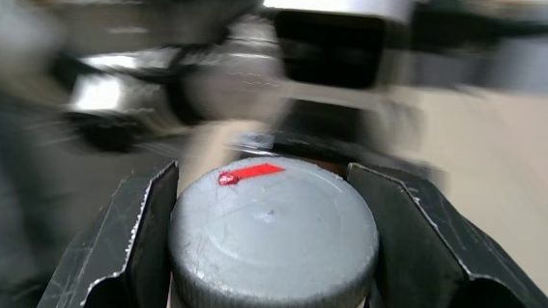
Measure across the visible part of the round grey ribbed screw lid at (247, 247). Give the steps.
Real size ≈ 4.2 cm
Edge pixels: (169, 247), (377, 247)
Size in the image = 377 - 169 = 208 px
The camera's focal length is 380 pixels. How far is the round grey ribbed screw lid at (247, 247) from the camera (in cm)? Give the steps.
Distance from the camera = focal length · real size / size in the image = 380 · 4.2 / 208 = 7.7 cm
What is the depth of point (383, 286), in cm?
8.2
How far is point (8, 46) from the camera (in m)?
0.262
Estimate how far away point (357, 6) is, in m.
0.108
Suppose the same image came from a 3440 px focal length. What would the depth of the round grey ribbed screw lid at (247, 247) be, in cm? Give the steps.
Distance from the camera = focal length · real size / size in the image = 3440 · 4.2 / 208 = 69.5 cm
